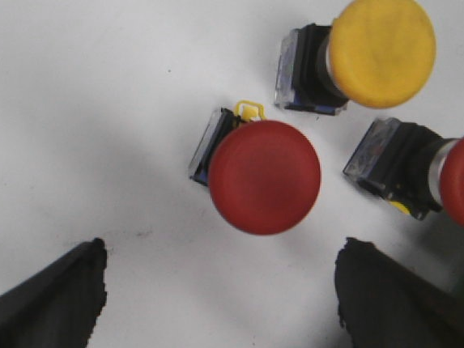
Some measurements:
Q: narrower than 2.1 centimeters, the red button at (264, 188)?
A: no
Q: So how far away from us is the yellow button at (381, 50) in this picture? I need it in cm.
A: 13.4 centimeters or so.
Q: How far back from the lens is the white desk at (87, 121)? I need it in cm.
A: It's 19.0 centimeters away.
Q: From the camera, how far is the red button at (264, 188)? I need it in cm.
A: I'd estimate 13.1 centimeters.
